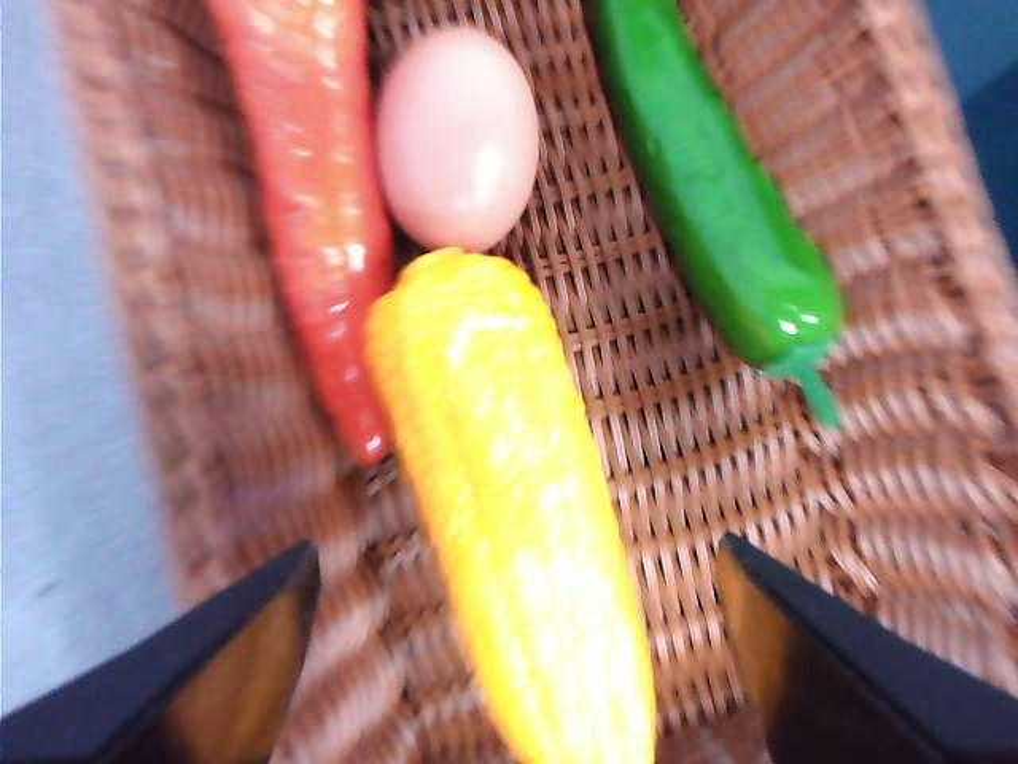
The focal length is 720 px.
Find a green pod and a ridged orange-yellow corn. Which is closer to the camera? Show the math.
Green pod: at (751, 263), depth ≈ 19.0 cm
Ridged orange-yellow corn: at (497, 449), depth ≈ 16.5 cm
Comparison: 16.5 < 19.0
Closer to the camera: ridged orange-yellow corn
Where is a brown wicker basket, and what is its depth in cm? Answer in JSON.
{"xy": [893, 508], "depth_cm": 20.0}
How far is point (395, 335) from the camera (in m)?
0.172
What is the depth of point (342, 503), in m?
0.199
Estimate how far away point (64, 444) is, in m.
0.219
